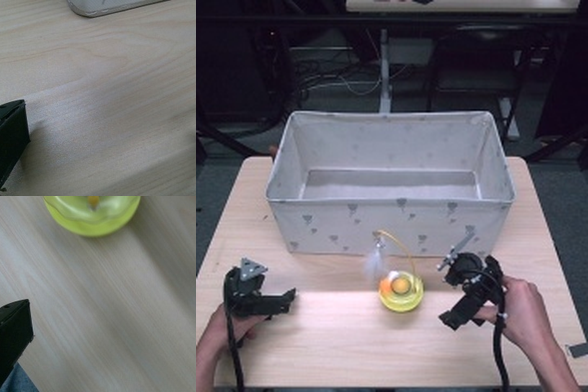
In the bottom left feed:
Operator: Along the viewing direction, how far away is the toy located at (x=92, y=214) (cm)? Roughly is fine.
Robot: 18
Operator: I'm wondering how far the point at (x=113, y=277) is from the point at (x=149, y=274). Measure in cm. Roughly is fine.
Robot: 4
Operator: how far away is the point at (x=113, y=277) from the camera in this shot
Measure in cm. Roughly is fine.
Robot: 19
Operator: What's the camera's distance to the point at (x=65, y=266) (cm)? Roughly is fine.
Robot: 19
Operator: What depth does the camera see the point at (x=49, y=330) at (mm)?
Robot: 194
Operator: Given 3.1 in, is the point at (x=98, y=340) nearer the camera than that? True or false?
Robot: False
